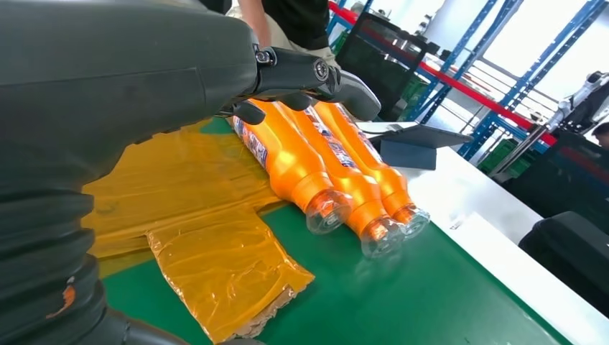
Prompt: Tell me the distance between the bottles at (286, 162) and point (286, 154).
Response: roughly 0.012 m

